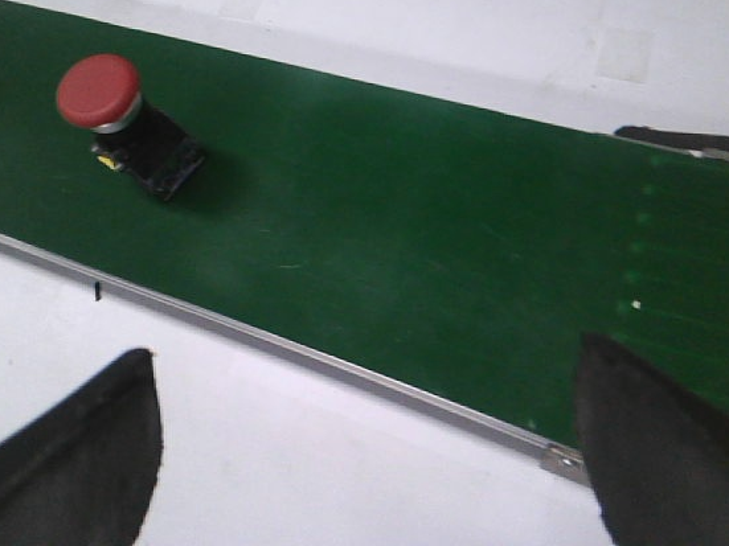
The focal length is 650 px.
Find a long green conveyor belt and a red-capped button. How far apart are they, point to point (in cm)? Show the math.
Long green conveyor belt: at (437, 242), depth ≈ 30.9 cm
Red-capped button: at (98, 89), depth ≈ 29.0 cm
Difference across the image ≈ 16.8 cm
Depth difference = 30.9 - 29.0 = 1.9 cm
Distance = sqrt(difference across the image^2 + depth difference^2) = sqrt(16.8^2 + 1.9^2) = 16.9 cm
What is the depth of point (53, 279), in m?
0.419
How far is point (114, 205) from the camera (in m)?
0.350
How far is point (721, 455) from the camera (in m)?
0.075
